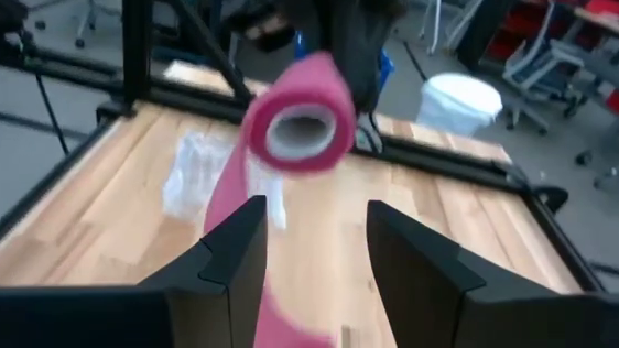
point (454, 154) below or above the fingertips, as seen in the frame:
Above.
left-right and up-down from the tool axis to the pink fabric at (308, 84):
Left by 2 mm; up by 34 mm.
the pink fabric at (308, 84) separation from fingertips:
45 mm.
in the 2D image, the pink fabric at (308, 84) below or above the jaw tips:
Above.
